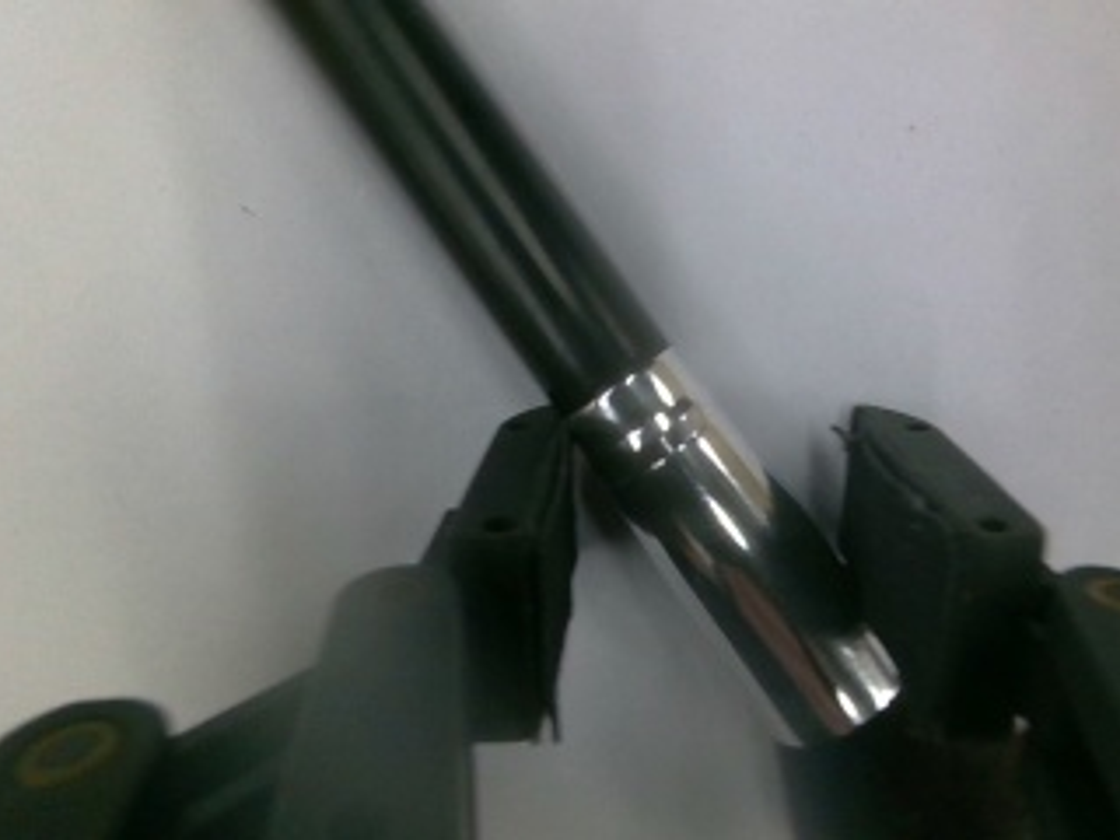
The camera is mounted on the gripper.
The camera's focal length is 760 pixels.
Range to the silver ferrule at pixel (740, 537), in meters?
Close to 0.093 meters.
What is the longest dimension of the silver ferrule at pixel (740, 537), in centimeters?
Somewhere around 4.8 centimeters.
